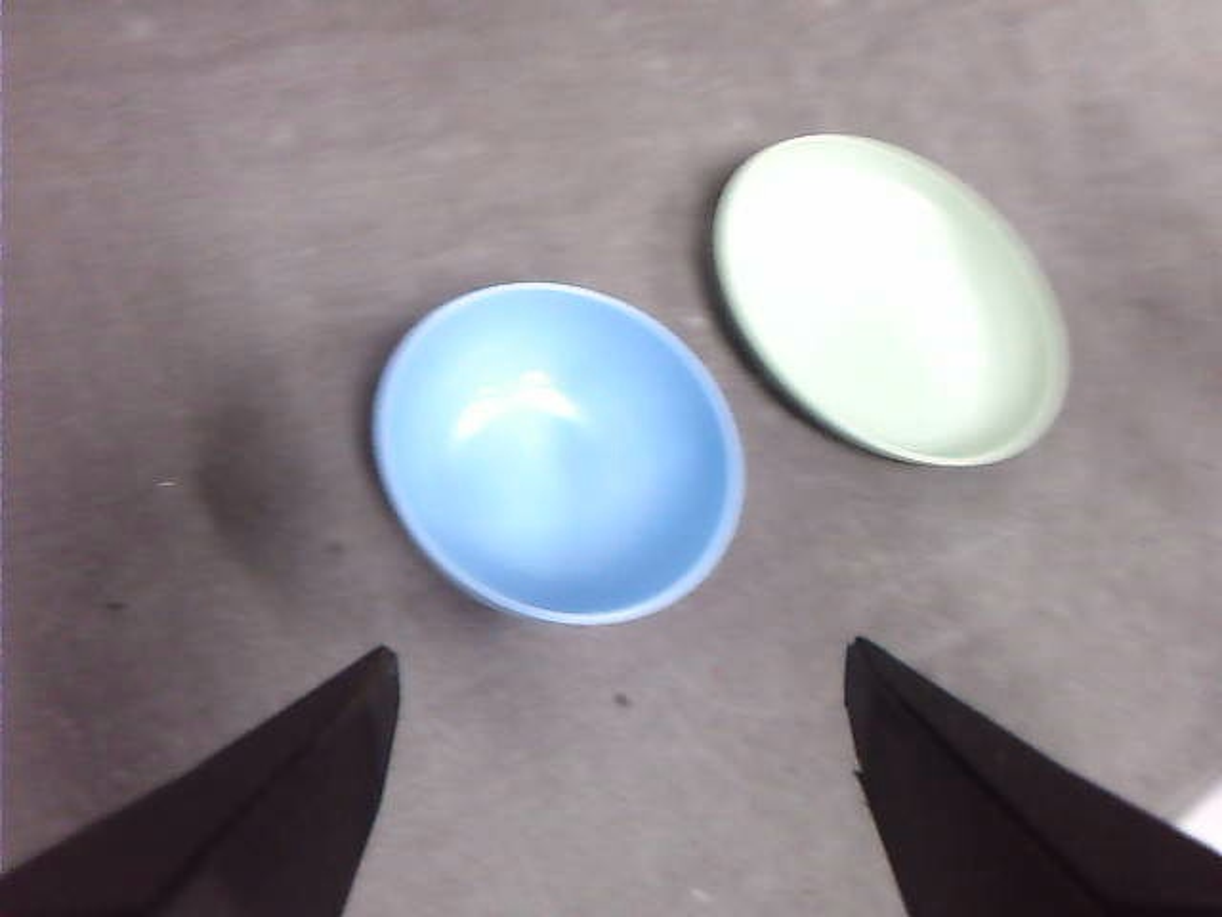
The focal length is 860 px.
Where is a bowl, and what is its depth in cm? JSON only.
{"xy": [558, 453], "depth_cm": 37.1}
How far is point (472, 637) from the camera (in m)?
0.334
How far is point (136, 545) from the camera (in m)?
0.307
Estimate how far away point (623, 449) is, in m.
0.373
